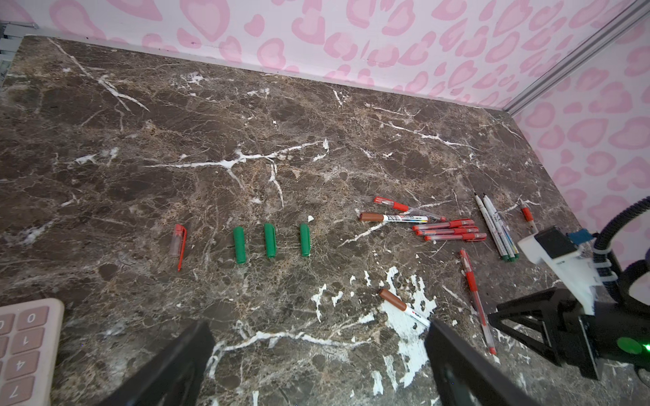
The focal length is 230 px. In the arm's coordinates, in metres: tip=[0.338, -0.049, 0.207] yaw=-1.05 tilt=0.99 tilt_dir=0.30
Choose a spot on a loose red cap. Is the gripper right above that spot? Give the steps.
Loose red cap: at (179, 242)
Going straight down, the gripper lands at: (258, 334)
Error right in the image: about -0.101 m
Error up in the image: about 0.090 m
Image right, in the arm's axes = (cos(yaw), sin(yaw)) = (cos(-1.05), sin(-1.05)) = (0.498, -0.867)
Image up, in the arm's axes = (-sin(yaw), cos(yaw)) = (0.867, 0.498)
Move = error right * image right + error up * image up = -0.101 * (0.498, -0.867) + 0.090 * (0.867, 0.498) = (0.028, 0.132) m
New position = tip + move = (0.338, -0.049) + (0.028, 0.132) = (0.366, 0.083) m
Length of the move = sqrt(0.028^2 + 0.132^2) = 0.135 m
Lined up (within 0.02 m)? 0.135 >= 0.02, so no
